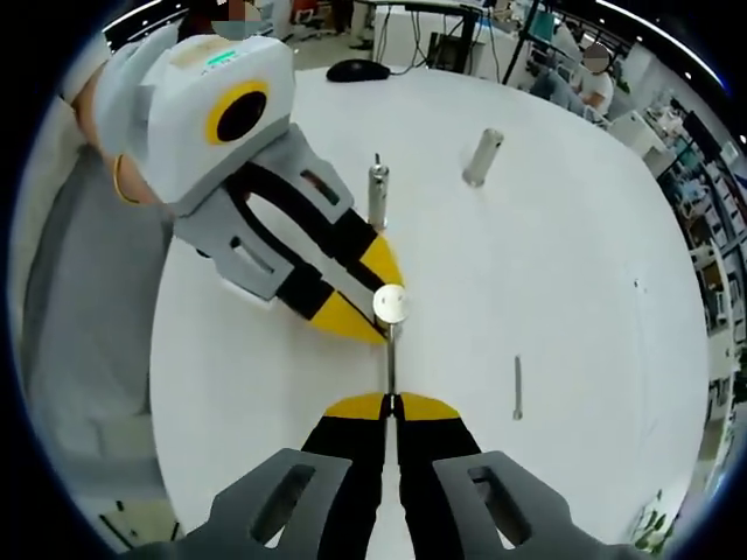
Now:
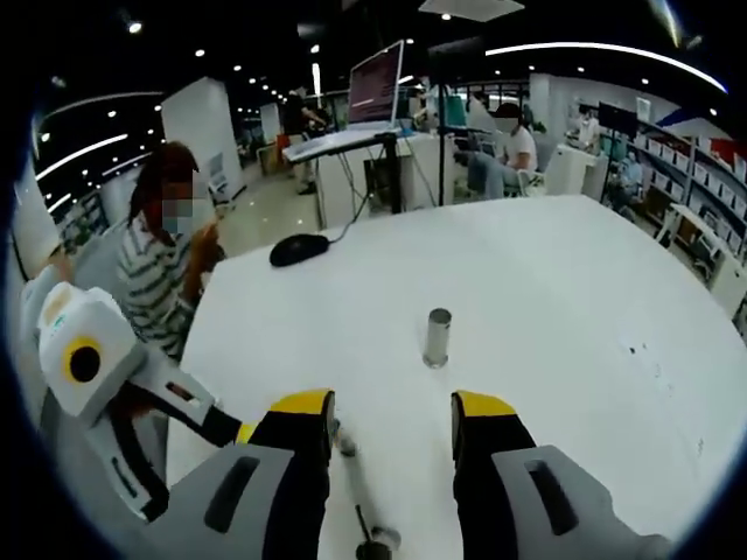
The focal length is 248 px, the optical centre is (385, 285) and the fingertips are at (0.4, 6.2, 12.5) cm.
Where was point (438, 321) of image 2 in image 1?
[490, 138]
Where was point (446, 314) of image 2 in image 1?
[499, 135]
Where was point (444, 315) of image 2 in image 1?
[496, 135]
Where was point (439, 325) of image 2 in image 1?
[491, 140]
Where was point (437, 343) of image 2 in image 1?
[482, 159]
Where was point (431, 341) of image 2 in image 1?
[477, 156]
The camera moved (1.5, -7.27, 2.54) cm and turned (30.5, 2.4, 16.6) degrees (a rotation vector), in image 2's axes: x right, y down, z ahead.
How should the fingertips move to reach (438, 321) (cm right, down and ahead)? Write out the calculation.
Match in image 1: (490, 138)
Lens distortion: too large to triangulate
Estimated depth ~ 20.1 cm
Right of the camera = (x - centre x) * depth / focal length = (438 - 385) * 20.1 / 248 = 4.3 cm
Down from the camera = (y - centre y) * depth / focal length = (321 - 285) * 20.1 / 248 = 2.9 cm
From the fingertips = (right, down, depth) - fingertips = (4.3, 2.9, 20.1) - (0.4, 6.2, 12.5) = (3.9, -3.3, 7.6) cm
Between the fingers? no
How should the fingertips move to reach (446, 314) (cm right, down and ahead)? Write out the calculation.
Match in image 1: (499, 135)
Lens distortion: too large to triangulate
Estimated depth ~ 20.5 cm
Right of the camera ~ 5.2 cm
Down from the camera ~ 2.5 cm
From the fingertips = (right, down, depth) - fingertips = (5.2, 2.5, 20.5) - (0.4, 6.2, 12.5) = (4.8, -3.7, 8.0) cm
Between the fingers? no
